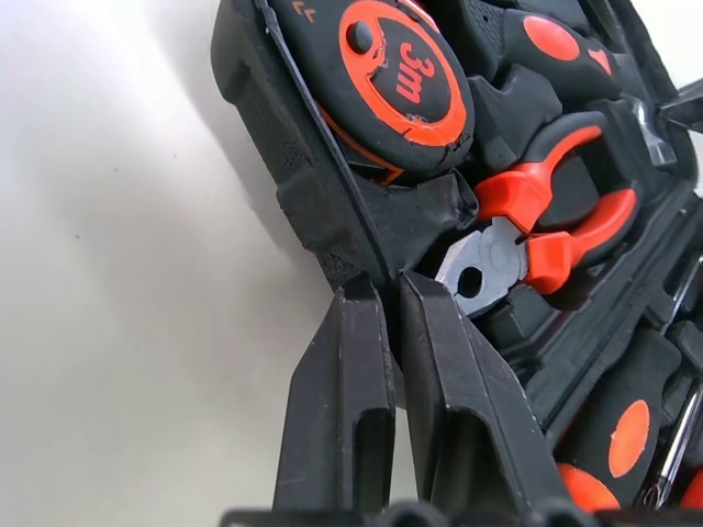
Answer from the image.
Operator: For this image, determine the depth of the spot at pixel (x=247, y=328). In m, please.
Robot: 0.115 m
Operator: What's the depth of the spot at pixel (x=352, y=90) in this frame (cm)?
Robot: 9.9 cm
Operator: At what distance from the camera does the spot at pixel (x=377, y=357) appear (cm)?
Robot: 6.8 cm
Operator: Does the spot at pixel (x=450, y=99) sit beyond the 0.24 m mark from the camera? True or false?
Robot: false
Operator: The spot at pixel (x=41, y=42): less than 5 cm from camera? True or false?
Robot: false
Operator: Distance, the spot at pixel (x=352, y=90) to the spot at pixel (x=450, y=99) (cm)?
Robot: 3.6 cm
